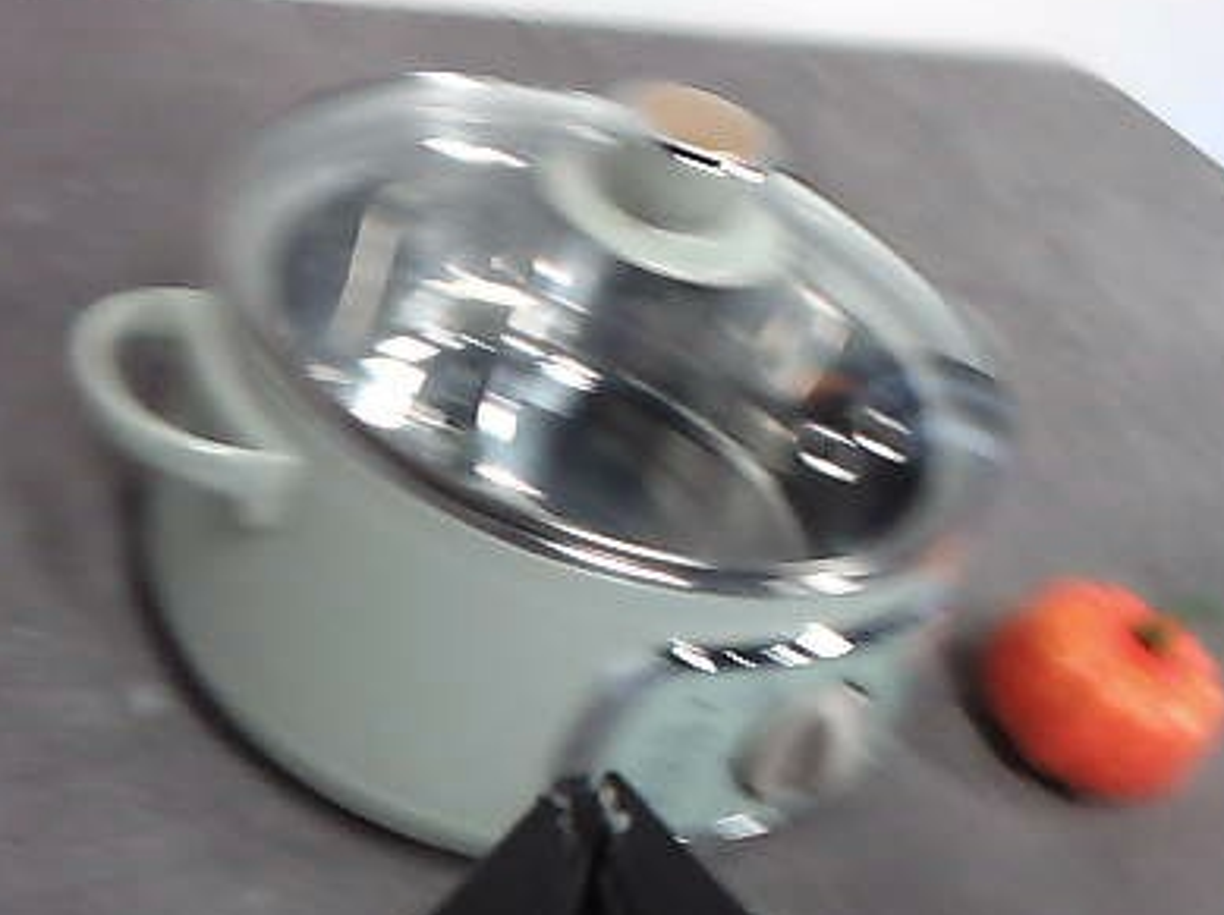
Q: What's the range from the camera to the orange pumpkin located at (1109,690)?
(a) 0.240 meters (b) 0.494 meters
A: (b) 0.494 meters
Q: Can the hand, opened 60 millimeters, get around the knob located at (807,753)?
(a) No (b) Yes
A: (b) Yes
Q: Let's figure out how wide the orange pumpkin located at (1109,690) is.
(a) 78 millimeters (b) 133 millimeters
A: (a) 78 millimeters
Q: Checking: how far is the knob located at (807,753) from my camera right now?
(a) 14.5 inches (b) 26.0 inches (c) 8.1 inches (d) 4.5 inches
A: (a) 14.5 inches
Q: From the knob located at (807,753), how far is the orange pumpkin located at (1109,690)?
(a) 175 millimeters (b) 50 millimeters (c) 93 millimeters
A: (a) 175 millimeters
